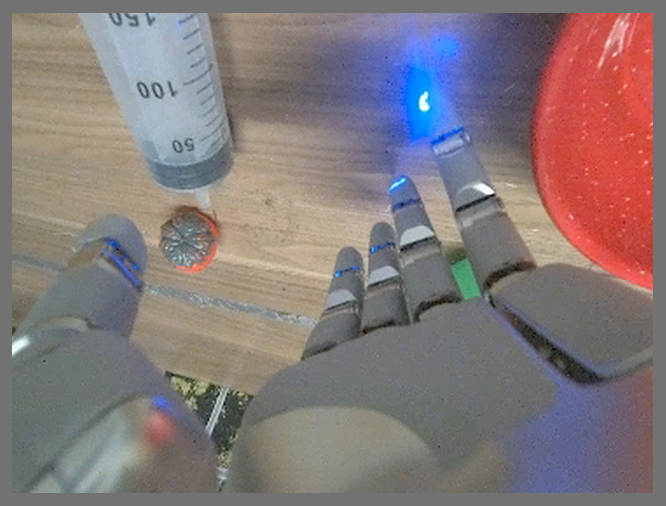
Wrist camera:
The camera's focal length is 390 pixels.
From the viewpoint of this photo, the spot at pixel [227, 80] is 21cm away.
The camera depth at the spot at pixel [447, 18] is 15cm.
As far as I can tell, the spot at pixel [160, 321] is 47cm from the camera.
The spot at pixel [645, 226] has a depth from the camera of 15cm.
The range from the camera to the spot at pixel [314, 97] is 20cm.
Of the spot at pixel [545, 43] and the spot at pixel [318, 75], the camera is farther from the spot at pixel [318, 75].
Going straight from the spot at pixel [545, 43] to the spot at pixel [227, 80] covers 15cm.
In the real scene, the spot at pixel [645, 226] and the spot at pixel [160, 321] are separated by 46cm, point to point.
